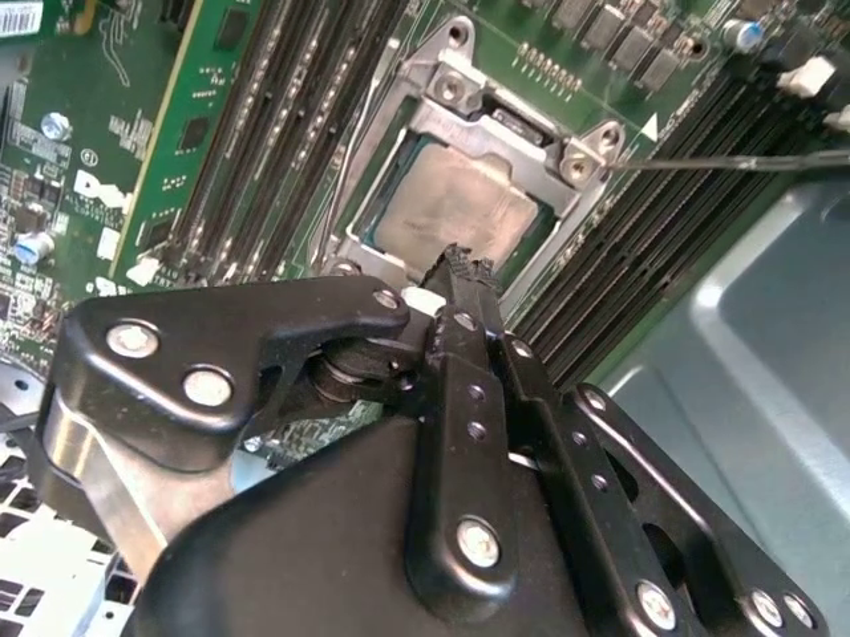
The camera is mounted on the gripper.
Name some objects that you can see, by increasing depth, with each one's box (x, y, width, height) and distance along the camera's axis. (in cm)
white plastic connector: [777, 56, 58, 42], 13.9 cm
cylindrical capacitor: [722, 19, 43, 35], 14.1 cm
black memory slot: [197, 1, 128, 262], 14.5 cm
white plastic connector: [823, 105, 27, 28], 14.7 cm
black memory slot: [228, 0, 135, 268], 15.0 cm
black memory slot: [256, 0, 150, 280], 15.0 cm
green motherboard: [0, 0, 758, 373], 15.8 cm
metal cpu socket frame: [332, 16, 294, 297], 15.9 cm
white plastic connector: [126, 256, 35, 31], 16.4 cm
black memory slot: [170, 0, 141, 253], 17.2 cm
cylindrical capacitor: [12, 232, 42, 33], 17.2 cm
thin metal rod: [309, 78, 71, 197], 17.5 cm
black memory slot: [518, 76, 293, 313], 17.8 cm

